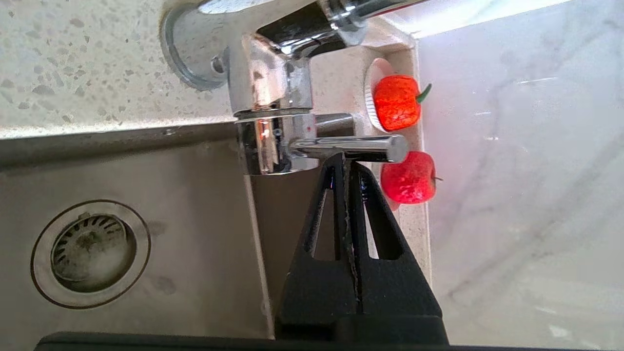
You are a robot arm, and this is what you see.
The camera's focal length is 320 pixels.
- depth check: the point at x=573, y=57 vs the point at x=31, y=258, which is farther
= point at x=573, y=57
- depth check: the point at x=478, y=146 vs the point at x=263, y=92, which is farther
= point at x=478, y=146
- depth check: the point at x=103, y=310 vs the point at x=590, y=187, which is farther
= point at x=590, y=187
- Distance of the point at x=228, y=187 from the lens, in millimeters?
= 489
